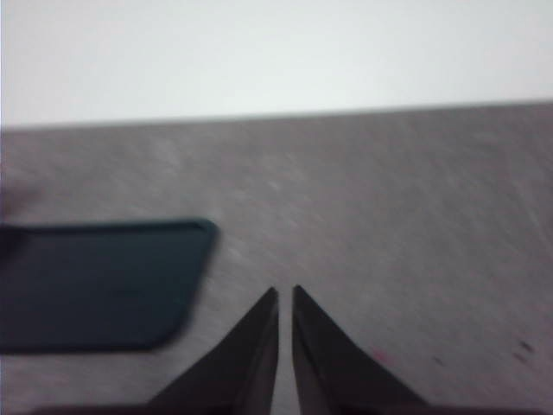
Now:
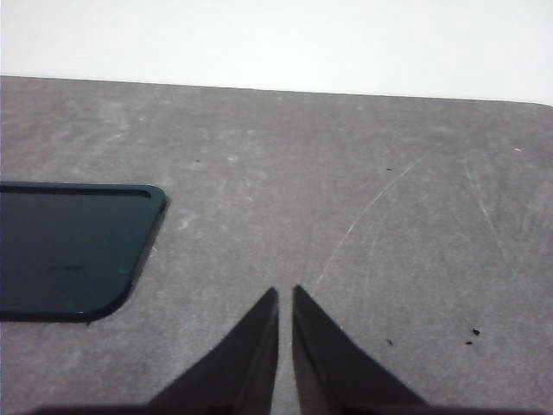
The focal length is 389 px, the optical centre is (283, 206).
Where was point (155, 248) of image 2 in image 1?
[209, 278]
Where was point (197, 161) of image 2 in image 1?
[242, 190]
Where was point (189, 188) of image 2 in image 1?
[236, 217]
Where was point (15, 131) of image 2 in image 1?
[81, 175]
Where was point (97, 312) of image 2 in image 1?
[160, 340]
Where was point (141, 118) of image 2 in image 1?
[189, 153]
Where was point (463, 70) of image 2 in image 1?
[505, 73]
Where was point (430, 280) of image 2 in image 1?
[479, 296]
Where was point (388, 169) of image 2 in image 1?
[431, 183]
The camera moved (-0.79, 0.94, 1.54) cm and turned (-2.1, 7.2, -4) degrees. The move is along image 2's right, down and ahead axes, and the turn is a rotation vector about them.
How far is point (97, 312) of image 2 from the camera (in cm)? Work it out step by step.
Match in image 1: (160, 340)
Lens distortion: small
With the camera's turn undone = (160, 340) rotated by (2.1, -7.2, 4) degrees = (96, 320)
Parallax in y = 320 − 312 = 8 px, too small to triangulate
Depth by eye ≈ 25.7 cm
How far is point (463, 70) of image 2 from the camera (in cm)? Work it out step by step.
Match in image 1: (505, 73)
Lens distortion: small
With the camera's turn undone = (505, 73) rotated by (2.1, -7.2, 4) degrees = (455, 79)
Parallax in y = 79 − 70 = 9 px, too small to triangulate
Depth by eye ≈ 67.4 cm
